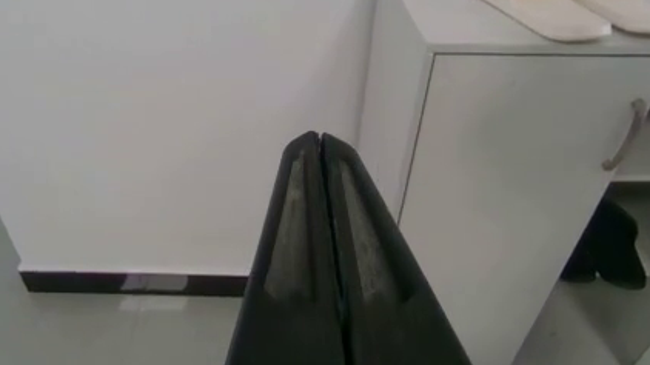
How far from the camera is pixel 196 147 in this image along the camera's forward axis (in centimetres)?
61.3

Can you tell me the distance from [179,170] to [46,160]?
170 millimetres

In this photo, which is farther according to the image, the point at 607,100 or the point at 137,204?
the point at 137,204

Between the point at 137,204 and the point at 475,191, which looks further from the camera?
the point at 137,204

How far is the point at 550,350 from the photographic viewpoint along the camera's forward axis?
0.674 meters

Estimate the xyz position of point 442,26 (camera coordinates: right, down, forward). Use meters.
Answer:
(0.087, -0.116, 0.382)

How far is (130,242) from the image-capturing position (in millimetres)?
712

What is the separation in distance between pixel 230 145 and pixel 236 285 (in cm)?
25.8

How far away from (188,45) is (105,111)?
133mm

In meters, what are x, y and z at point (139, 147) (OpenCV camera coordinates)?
(-0.232, -0.044, 0.607)

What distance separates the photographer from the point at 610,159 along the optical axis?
1.447 ft

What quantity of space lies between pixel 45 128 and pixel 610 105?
591 millimetres

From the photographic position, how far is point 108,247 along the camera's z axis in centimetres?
71.6

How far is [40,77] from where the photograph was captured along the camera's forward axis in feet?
1.806

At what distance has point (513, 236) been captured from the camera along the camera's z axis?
0.479 m

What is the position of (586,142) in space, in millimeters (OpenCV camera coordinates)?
(212, -33, 428)

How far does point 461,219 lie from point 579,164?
0.349ft

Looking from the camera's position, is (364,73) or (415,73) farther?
(364,73)

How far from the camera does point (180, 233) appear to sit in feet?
2.320

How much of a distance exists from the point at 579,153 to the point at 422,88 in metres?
0.152

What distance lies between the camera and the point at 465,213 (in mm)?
457
